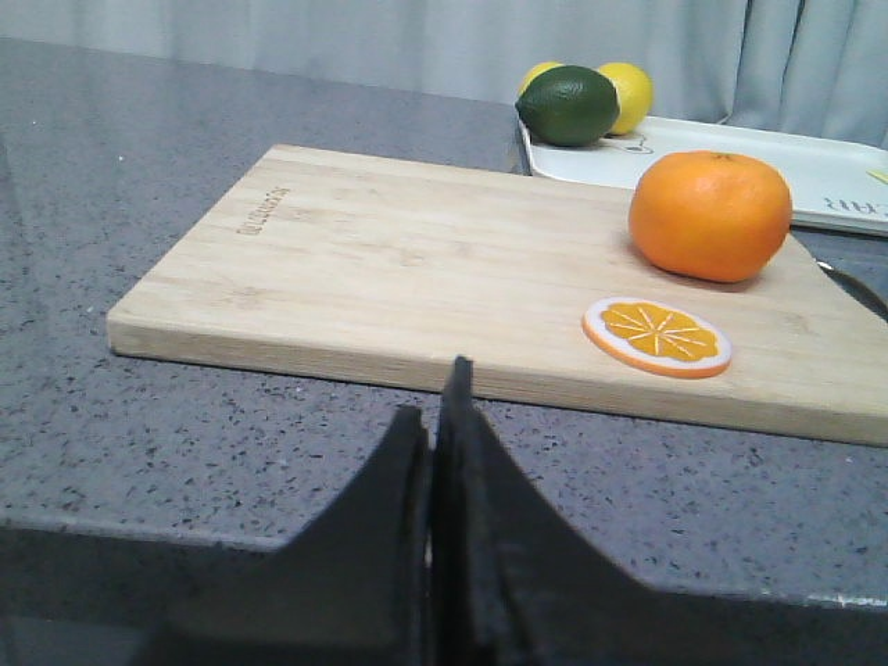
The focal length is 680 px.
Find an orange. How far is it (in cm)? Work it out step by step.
Position in the image: (711, 214)
Edges: (696, 277), (723, 152)
Span in the image = √((723 - 696)² + (277 - 152)²) = 128 px
Physical span ≈ 6.2 cm
Depth = focal length · physical span / span in the image = 680 · 6.2 / 128 = 32.9 cm
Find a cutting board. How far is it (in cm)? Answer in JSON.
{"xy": [337, 267], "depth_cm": 30.6}
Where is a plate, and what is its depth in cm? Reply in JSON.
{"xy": [837, 194], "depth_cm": 57.0}
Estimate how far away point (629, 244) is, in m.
0.376
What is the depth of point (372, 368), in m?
0.252
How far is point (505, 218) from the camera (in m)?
0.389
